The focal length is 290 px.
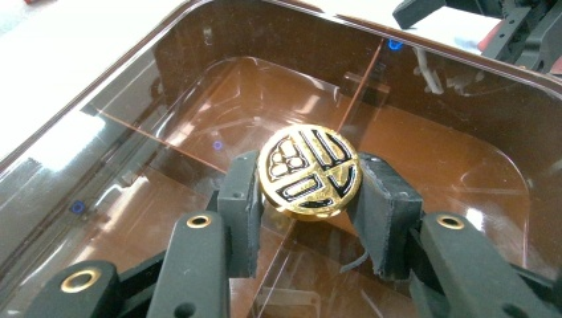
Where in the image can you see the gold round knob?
[308, 171]

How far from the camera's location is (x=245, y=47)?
243 millimetres

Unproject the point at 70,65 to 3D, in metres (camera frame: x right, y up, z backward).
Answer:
(-0.191, 0.085, -0.259)

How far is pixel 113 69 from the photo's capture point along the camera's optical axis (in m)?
0.17

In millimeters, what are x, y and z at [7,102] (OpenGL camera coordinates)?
(-227, 47, -237)

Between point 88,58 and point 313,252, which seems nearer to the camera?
point 313,252

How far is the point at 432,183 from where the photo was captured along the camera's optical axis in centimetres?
18.9

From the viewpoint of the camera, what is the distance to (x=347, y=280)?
158 mm

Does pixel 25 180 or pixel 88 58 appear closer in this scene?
pixel 25 180

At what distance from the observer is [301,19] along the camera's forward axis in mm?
203

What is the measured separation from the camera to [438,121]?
0.690ft

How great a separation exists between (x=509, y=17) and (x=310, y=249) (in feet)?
0.64

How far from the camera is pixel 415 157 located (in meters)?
0.20

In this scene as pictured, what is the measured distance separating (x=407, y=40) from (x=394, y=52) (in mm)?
11

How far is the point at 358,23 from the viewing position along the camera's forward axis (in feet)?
0.61

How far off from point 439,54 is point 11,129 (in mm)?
316

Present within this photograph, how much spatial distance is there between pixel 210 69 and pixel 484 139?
0.706ft
